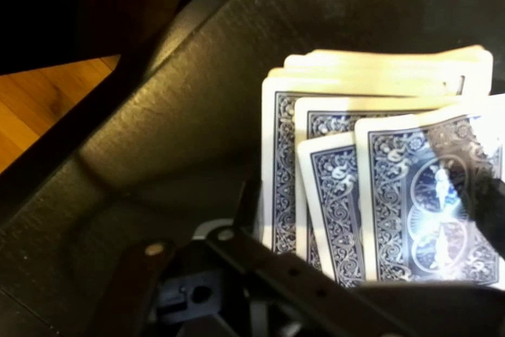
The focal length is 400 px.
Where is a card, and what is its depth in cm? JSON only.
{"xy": [325, 152], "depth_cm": 14.8}
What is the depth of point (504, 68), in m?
0.15
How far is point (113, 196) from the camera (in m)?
0.17
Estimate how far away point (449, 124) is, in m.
0.14
